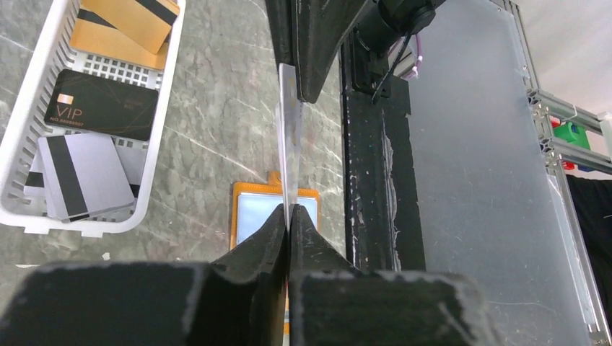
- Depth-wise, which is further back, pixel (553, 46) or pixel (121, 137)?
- Pixel (553, 46).
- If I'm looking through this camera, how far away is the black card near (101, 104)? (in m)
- About 0.297 m.
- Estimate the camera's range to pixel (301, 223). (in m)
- About 0.113 m.
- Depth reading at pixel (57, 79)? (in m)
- About 0.287 m.
